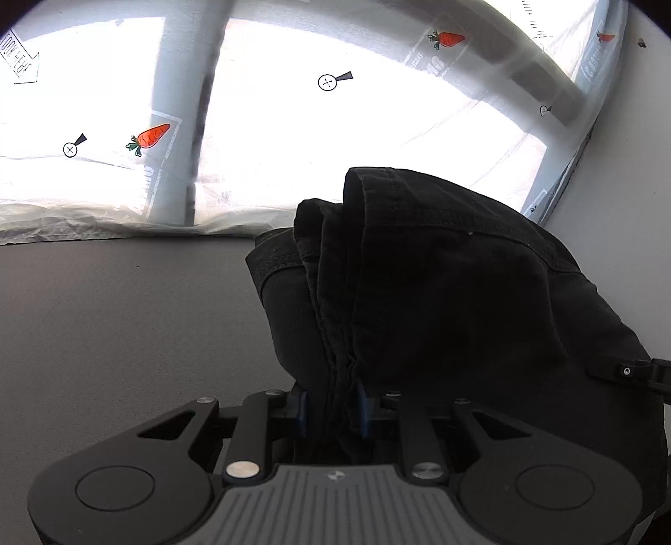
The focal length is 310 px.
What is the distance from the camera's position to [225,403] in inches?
10.78

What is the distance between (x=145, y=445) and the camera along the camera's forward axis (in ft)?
0.206

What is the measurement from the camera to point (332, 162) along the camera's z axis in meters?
0.506

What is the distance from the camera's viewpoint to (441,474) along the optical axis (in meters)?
0.059

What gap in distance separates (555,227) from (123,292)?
3.239 feet

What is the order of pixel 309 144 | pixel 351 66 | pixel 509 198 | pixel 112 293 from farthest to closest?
pixel 509 198, pixel 309 144, pixel 351 66, pixel 112 293

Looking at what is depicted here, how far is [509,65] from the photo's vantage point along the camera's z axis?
0.413 metres

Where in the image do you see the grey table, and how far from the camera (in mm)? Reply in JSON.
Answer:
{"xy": [126, 336], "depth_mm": 286}

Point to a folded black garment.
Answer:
(440, 294)

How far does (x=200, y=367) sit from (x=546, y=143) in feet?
2.769

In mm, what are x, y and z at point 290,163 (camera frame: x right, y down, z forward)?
(-77, -242, 484)

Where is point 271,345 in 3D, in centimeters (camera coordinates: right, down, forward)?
(-7.3, 4.2, 34.7)

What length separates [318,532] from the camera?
0.044 meters

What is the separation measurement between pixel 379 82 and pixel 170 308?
462 millimetres

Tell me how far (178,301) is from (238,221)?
220 mm

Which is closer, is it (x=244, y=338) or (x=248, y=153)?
(x=244, y=338)

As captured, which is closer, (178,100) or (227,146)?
(178,100)

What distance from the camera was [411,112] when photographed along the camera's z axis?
1.537 ft

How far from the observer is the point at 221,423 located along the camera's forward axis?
8.8 cm
